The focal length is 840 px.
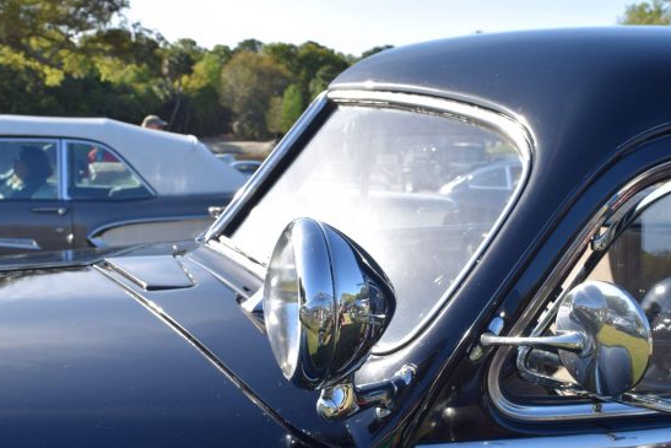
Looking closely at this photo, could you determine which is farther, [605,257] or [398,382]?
[605,257]

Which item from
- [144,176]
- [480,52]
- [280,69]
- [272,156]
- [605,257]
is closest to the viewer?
[605,257]

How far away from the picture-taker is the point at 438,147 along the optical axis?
2084mm

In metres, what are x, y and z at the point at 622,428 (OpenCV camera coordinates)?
(0.48, 0.34, 1.39)

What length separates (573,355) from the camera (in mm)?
1272

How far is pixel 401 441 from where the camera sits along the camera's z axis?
51.3 inches

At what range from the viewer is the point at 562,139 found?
58.6 inches

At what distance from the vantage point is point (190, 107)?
44880 mm

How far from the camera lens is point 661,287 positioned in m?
1.58

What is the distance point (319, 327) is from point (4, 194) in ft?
17.9

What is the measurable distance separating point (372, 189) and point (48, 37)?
1014 inches

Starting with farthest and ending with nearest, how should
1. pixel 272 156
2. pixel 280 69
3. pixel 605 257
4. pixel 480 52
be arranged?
pixel 280 69
pixel 272 156
pixel 480 52
pixel 605 257

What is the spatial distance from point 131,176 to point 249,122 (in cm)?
3680

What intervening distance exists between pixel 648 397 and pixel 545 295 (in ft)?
0.75

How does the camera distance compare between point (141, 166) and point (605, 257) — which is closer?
point (605, 257)

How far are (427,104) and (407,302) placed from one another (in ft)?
1.76

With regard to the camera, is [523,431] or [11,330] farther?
[11,330]

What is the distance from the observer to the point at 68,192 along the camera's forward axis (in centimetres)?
613

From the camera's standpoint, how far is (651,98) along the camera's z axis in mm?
1502

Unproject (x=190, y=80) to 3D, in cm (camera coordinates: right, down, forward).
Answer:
(-805, -799, 4734)

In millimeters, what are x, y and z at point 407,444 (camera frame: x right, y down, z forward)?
(113, 344, 1301)

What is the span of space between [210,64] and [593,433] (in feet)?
165

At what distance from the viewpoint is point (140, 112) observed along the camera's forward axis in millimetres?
43405
